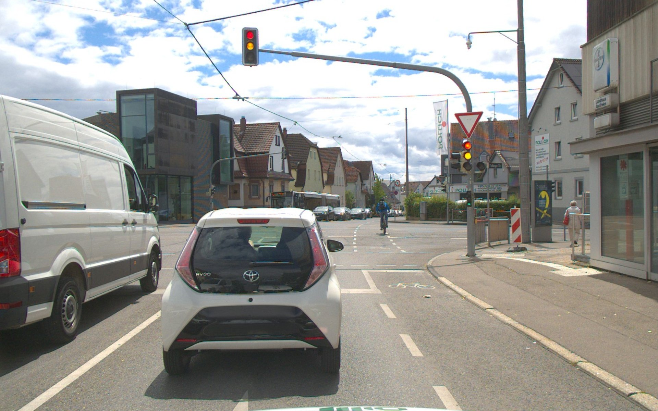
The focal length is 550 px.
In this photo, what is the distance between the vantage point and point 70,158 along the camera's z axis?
21.5 ft

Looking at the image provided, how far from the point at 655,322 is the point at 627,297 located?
1568 millimetres

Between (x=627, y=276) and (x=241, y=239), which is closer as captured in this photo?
(x=241, y=239)

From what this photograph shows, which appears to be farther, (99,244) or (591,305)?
(591,305)

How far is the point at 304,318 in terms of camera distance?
4833 mm

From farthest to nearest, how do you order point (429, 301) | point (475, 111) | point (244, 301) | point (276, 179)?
1. point (276, 179)
2. point (475, 111)
3. point (429, 301)
4. point (244, 301)

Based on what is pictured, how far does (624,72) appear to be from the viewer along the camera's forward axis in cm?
1020

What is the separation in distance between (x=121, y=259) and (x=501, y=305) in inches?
223

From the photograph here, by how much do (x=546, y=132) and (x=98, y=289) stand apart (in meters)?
46.7

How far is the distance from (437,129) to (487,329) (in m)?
48.5

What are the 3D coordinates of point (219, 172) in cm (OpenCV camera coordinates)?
(-1067, -261, 5150)

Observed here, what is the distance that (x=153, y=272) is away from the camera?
9.59 m

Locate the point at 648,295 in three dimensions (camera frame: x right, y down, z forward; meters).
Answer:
(4.86, 1.37, 8.58)

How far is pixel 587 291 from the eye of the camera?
9.06 meters

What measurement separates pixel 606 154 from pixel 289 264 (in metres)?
8.73

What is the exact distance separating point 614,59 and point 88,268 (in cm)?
952

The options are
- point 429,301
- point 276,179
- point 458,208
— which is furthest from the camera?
point 276,179

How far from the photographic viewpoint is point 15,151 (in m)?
5.31

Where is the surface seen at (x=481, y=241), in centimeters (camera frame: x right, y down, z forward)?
(535, 136, 2009)

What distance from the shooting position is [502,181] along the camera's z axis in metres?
55.8

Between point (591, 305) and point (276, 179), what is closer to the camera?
point (591, 305)

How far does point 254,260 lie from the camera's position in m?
4.79

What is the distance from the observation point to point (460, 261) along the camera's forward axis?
14.3 meters
